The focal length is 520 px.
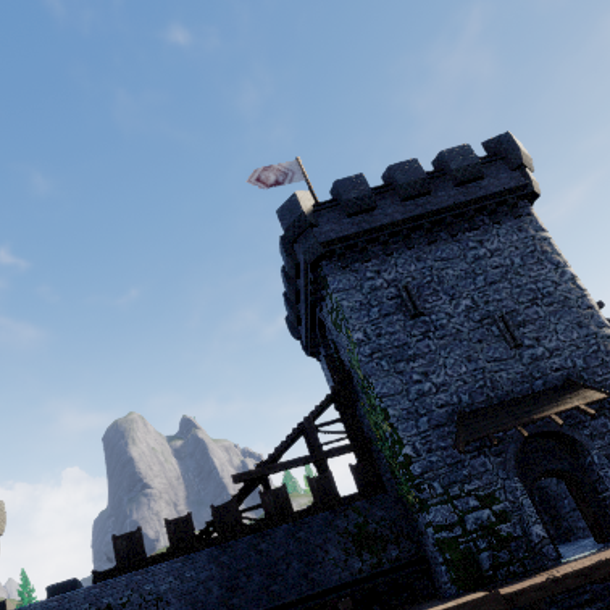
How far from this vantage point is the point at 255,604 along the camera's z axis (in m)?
17.4

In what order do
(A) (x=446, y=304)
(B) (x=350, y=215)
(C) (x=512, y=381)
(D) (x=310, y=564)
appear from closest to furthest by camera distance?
(D) (x=310, y=564)
(C) (x=512, y=381)
(A) (x=446, y=304)
(B) (x=350, y=215)

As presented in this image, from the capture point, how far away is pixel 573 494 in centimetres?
1914

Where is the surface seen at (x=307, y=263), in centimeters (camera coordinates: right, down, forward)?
(6, -175, 2346)

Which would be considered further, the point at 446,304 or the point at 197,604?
the point at 446,304

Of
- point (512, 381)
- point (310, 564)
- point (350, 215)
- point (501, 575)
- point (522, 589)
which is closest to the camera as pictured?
point (522, 589)

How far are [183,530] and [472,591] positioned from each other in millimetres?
10704

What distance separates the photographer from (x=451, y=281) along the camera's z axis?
73.1 ft

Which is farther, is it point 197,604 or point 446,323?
point 446,323

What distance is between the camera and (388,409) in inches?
768

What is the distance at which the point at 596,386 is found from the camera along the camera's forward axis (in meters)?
19.9

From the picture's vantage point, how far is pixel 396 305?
21.7 meters

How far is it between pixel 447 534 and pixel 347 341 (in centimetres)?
835

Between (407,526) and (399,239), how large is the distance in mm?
12020

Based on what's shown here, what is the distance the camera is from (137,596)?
1715cm

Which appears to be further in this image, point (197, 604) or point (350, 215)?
point (350, 215)

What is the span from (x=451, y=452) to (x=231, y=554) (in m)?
8.89

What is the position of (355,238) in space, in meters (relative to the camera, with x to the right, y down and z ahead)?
(2.14, -2.80, 22.97)

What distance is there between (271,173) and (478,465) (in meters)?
16.9

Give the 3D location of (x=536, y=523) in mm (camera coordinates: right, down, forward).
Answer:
(7768, 7396, 17205)

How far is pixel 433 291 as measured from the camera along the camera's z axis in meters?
22.0

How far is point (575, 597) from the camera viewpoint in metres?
15.9

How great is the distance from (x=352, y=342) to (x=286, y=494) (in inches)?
265
